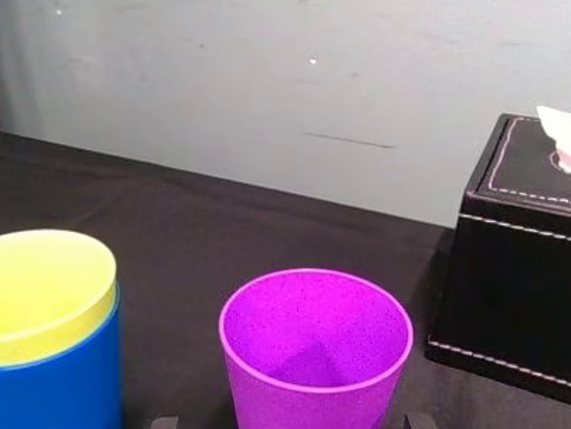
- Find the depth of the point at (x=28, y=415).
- 0.166 meters.
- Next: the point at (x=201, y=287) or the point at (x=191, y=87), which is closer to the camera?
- The point at (x=201, y=287).
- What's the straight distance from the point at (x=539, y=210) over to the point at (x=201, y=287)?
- 0.193 meters.
